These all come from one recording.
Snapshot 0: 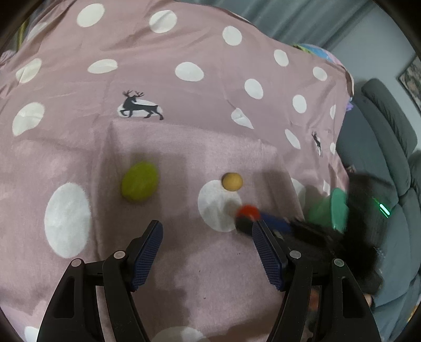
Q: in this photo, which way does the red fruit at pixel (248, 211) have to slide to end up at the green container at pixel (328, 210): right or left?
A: right
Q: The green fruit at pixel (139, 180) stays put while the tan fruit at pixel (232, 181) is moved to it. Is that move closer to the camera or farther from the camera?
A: closer
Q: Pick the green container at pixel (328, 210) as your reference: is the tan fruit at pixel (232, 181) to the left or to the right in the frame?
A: left
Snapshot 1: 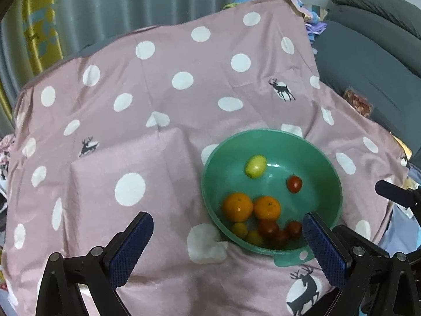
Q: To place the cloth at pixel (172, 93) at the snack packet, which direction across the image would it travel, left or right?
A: right
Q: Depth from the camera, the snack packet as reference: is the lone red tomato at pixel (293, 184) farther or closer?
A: closer
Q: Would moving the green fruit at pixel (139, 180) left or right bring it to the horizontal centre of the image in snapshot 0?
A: right
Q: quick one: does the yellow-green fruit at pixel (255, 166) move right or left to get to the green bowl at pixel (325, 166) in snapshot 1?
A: right
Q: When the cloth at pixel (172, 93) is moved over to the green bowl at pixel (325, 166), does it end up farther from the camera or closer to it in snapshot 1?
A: closer
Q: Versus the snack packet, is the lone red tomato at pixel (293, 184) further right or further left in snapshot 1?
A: left
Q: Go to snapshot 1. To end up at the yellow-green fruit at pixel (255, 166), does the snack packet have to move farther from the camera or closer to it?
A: closer
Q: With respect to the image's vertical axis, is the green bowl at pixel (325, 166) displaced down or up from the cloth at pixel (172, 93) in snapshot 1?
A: down
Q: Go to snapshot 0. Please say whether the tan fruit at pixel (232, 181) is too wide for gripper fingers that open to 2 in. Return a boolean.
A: false
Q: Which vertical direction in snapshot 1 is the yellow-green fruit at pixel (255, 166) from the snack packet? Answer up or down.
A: down
